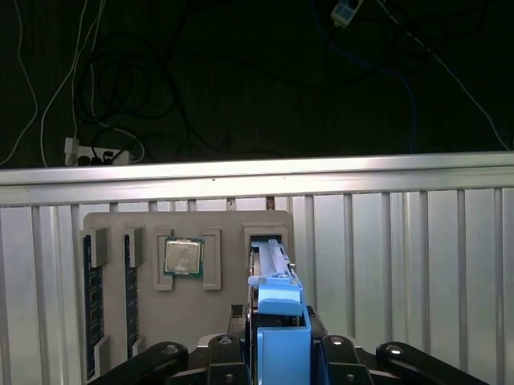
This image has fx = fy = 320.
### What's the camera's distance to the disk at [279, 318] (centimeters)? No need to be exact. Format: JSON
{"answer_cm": 13}

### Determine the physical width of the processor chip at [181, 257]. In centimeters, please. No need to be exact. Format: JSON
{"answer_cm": 4}

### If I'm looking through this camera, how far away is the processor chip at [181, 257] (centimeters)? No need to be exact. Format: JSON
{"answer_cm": 30}

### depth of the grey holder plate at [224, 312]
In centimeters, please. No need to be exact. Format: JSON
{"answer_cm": 32}

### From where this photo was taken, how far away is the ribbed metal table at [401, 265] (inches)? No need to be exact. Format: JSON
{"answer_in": 13}

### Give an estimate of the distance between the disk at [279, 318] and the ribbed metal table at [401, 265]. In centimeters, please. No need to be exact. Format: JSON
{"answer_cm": 25}

